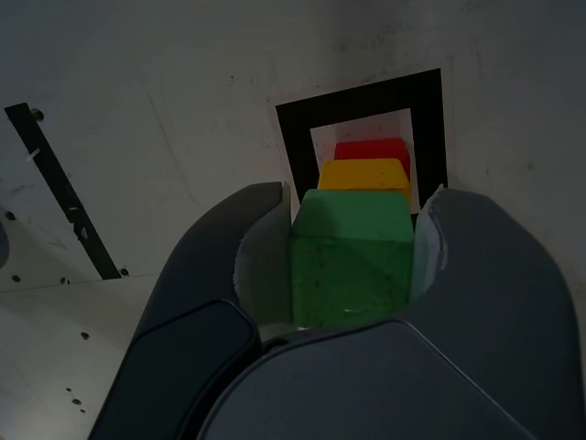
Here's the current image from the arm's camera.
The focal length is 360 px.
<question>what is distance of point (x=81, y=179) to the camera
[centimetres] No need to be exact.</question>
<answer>27 cm</answer>
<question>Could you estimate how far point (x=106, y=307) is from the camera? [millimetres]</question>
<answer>330 mm</answer>
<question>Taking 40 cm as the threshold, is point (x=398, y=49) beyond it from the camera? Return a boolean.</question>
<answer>False</answer>
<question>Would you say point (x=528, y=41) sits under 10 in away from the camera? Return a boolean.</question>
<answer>True</answer>
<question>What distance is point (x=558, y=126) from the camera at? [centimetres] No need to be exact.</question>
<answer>20 cm</answer>
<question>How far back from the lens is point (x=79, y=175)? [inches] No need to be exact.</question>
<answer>11 in</answer>
